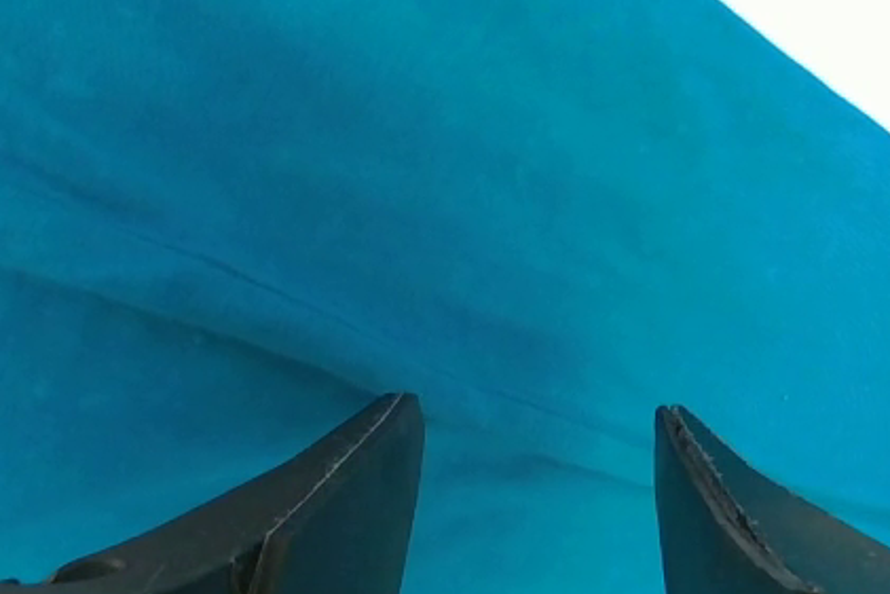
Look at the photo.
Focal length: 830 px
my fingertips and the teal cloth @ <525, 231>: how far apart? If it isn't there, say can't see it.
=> 1.9 inches
